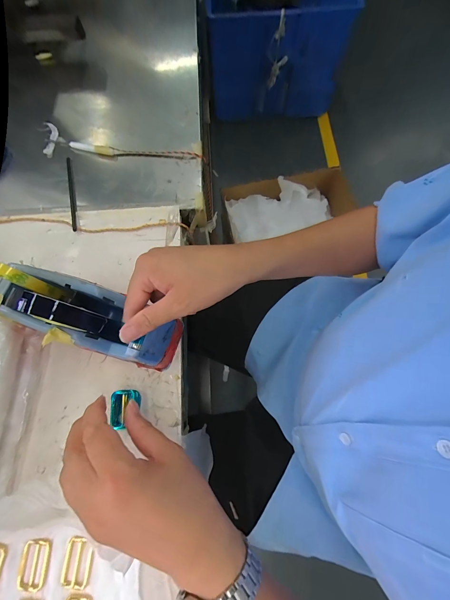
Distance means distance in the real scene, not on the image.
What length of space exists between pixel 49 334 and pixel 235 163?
168.9 cm

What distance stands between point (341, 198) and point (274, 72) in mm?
718

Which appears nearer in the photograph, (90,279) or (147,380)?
(147,380)

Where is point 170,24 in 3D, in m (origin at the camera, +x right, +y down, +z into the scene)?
(-0.186, -0.945, 0.911)

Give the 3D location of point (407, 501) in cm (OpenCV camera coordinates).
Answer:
(12.5, 13.8, 18.2)

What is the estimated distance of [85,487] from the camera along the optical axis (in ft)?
0.674

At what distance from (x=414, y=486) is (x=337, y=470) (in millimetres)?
79

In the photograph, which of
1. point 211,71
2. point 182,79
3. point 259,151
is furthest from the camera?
point 259,151

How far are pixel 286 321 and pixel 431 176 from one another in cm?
26.3

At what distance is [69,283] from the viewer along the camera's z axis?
0.303 meters

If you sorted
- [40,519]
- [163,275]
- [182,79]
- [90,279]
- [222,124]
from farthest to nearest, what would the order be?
[222,124] → [182,79] → [90,279] → [40,519] → [163,275]

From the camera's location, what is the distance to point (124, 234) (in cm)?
40.8

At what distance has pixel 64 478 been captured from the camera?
0.226m

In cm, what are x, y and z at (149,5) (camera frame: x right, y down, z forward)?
(-25.5, -99.5, 89.9)

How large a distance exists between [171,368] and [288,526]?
274 millimetres

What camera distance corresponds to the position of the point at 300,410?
325 millimetres

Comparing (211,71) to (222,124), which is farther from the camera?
(222,124)

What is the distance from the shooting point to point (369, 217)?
0.328m

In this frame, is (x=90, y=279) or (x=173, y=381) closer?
(x=173, y=381)

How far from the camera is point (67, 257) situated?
0.406 metres

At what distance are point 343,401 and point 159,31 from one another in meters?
1.377

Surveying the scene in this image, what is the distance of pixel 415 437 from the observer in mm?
190

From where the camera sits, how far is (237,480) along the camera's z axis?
1.337 feet
